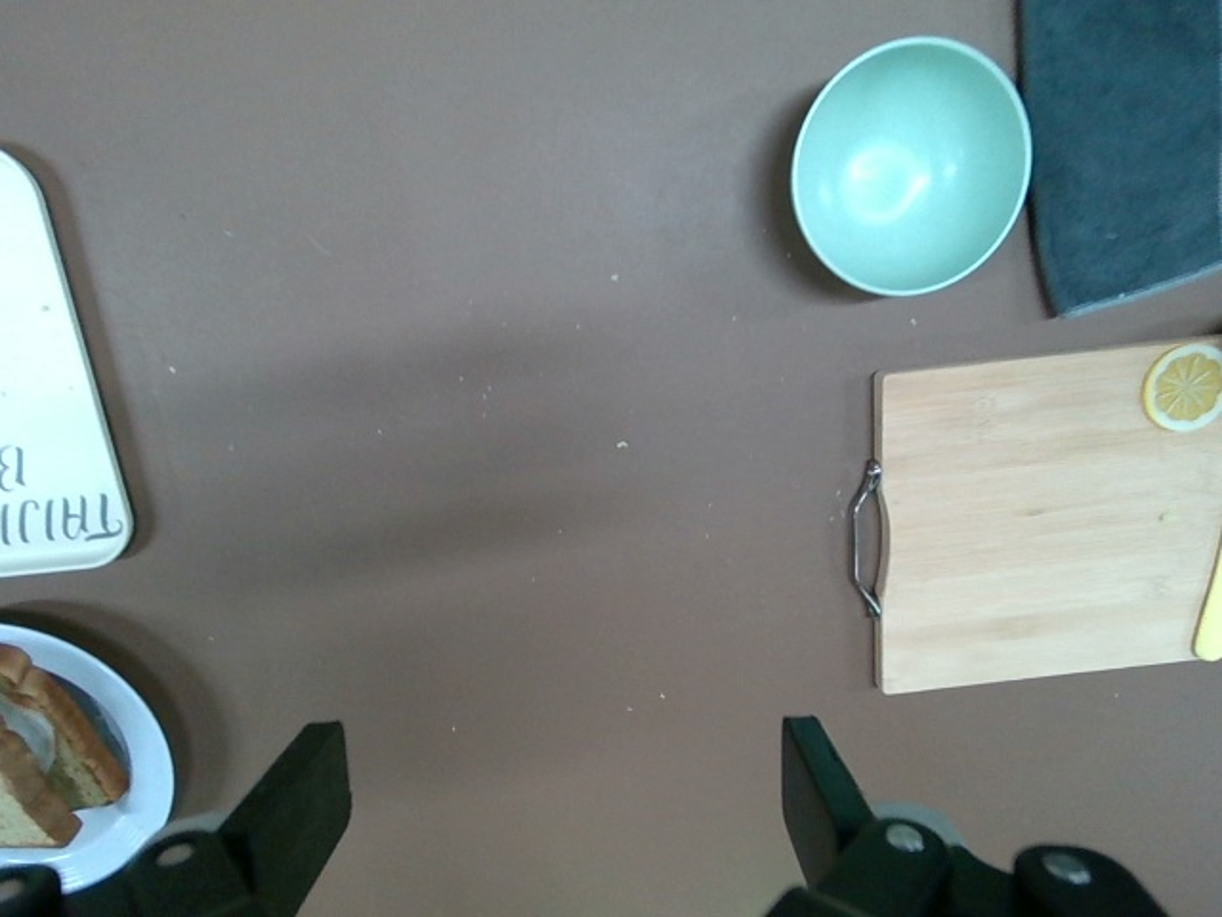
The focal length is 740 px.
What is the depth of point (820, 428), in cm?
49.6
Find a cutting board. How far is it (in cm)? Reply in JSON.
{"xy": [1054, 524], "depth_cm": 50.9}
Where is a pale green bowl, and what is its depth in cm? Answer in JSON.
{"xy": [913, 142], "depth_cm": 43.2}
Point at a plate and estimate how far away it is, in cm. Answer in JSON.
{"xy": [117, 830], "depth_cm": 53.3}
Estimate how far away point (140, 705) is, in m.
0.504
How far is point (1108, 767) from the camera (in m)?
0.576
